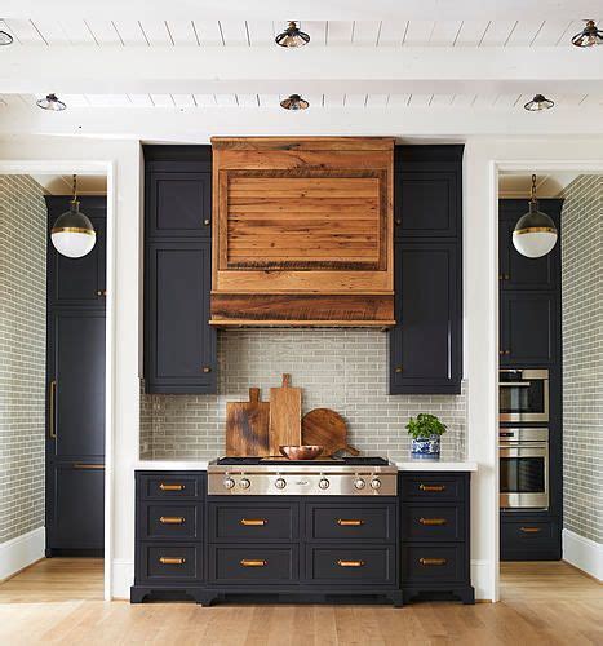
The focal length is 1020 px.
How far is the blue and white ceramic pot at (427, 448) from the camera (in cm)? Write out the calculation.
Edge pixels: (410, 447), (440, 447)
Actual size ≈ 18.6 cm
Size in the image = 440 - 410 = 30 px
Distance = focal length * actual size / size in the image = 1020 * 18.6 / 30 = 632.4 cm
